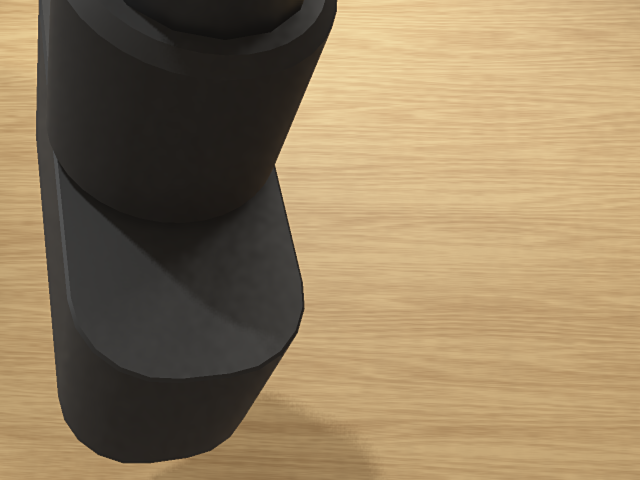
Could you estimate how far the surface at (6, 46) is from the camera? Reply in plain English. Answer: Relative to the camera, the surface at (6, 46) sits at a depth of 47.0 cm.
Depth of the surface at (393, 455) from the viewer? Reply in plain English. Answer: The camera is separated from the surface at (393, 455) by 39.6 cm.
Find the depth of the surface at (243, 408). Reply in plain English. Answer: In this image, the depth of the surface at (243, 408) is roughly 20.6 cm.
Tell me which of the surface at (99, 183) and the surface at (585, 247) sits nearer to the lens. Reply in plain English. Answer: When the surface at (99, 183) and the surface at (585, 247) are compared by distance to the camera, the closer is the surface at (99, 183).
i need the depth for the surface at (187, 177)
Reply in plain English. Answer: From the look of it, the surface at (187, 177) is 17.3 cm from the camera.
